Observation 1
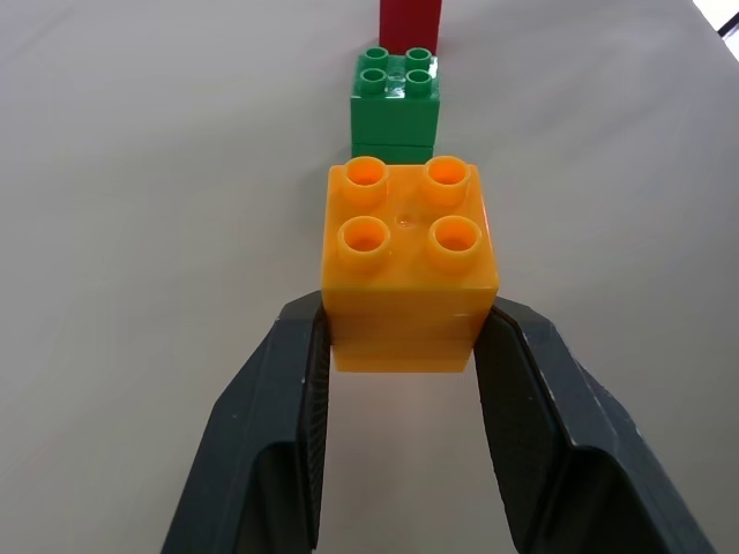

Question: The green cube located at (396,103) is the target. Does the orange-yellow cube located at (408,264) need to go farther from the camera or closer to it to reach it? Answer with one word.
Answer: farther

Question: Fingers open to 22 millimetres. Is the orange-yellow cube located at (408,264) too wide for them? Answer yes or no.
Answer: yes

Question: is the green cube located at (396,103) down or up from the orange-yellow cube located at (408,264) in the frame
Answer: up

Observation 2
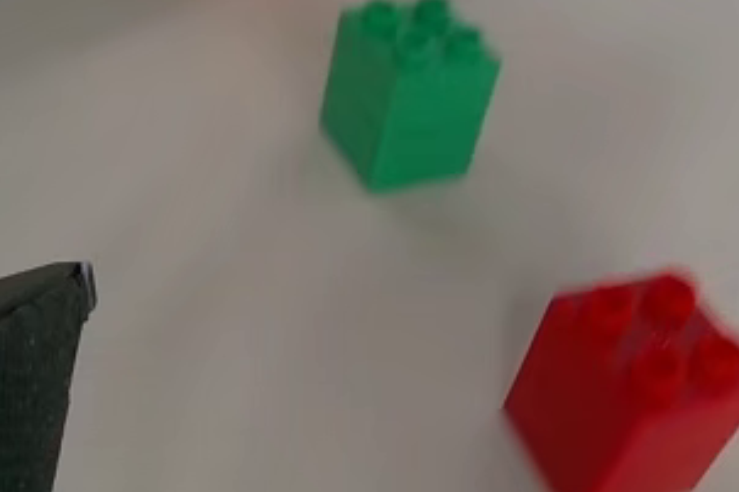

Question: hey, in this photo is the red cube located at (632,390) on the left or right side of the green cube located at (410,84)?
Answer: right

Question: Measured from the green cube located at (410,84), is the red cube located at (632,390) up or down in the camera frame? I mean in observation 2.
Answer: down

